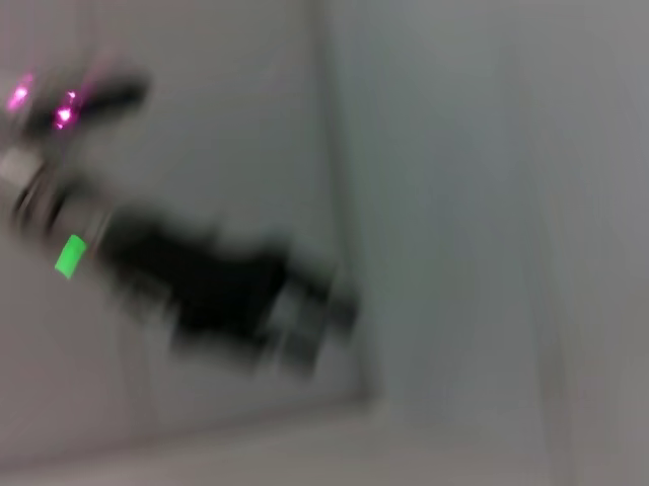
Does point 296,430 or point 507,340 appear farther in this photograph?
point 296,430

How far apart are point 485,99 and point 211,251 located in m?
0.343

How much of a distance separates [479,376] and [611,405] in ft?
0.583

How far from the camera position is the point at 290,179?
919mm

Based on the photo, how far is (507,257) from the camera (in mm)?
644

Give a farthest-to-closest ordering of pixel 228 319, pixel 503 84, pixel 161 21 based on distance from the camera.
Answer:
pixel 161 21
pixel 503 84
pixel 228 319

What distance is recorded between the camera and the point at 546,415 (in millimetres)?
624

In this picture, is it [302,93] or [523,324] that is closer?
[523,324]

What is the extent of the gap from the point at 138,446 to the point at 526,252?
58.1cm

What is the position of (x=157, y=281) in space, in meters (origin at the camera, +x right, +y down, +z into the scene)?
(-0.131, 0.028, 0.465)

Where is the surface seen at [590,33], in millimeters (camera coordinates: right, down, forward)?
(218, -178, 522)

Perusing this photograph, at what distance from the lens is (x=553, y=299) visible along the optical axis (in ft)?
1.959

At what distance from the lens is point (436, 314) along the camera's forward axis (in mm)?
762

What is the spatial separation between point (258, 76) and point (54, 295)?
0.411 metres

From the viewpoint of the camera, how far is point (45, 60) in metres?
0.779

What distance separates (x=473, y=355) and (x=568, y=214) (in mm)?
222

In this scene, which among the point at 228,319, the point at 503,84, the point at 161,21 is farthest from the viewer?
the point at 161,21

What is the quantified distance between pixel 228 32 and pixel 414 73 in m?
0.294

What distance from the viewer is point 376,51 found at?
817 mm

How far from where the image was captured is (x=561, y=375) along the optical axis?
0.600 m

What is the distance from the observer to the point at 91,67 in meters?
0.801

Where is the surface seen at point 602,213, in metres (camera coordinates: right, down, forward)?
(0.233, -0.027, 0.532)
